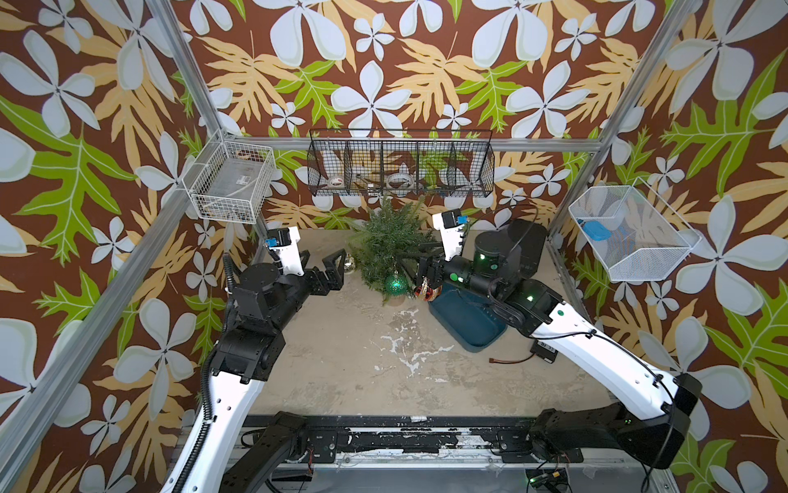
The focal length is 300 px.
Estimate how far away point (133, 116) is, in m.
0.63
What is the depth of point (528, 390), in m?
0.85
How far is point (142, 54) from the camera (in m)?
0.66
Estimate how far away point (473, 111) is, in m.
0.89
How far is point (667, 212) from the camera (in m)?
0.73
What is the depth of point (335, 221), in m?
1.24
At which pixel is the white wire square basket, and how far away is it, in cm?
(232, 181), 87.5 cm
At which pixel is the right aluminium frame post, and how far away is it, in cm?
(672, 26), 71.6 cm
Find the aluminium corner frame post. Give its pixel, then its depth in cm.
(170, 26), 70.9 cm
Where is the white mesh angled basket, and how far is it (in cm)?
(647, 239), 79.5 cm
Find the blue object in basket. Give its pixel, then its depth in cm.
(596, 230), 87.7 cm
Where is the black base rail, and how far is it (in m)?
(327, 439), 0.764 m
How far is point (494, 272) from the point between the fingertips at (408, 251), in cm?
20.6
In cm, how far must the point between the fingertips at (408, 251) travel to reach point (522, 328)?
26.8
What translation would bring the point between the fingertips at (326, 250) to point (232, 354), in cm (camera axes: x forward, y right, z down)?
-20.1, -9.5, 16.1
